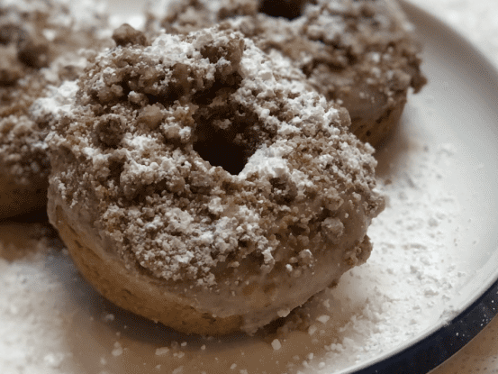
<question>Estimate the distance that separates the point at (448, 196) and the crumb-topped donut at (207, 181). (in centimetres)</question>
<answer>approx 8.1 centimetres</answer>
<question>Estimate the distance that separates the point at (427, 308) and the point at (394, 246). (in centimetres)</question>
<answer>approx 2.4 centimetres</answer>
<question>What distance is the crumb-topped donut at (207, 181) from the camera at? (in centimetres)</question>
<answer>Depth: 28.1 centimetres.</answer>
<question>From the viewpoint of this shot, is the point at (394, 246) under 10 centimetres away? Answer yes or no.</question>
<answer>no</answer>
